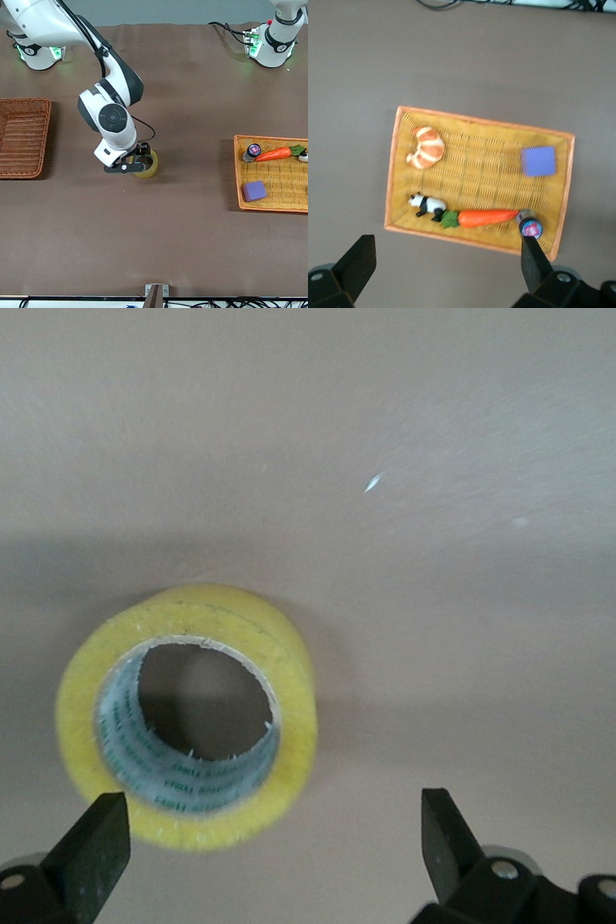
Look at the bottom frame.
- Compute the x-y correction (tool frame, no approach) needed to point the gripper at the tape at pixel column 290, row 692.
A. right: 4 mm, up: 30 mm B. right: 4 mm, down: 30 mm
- A
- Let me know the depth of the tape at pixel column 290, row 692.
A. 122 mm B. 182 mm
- B
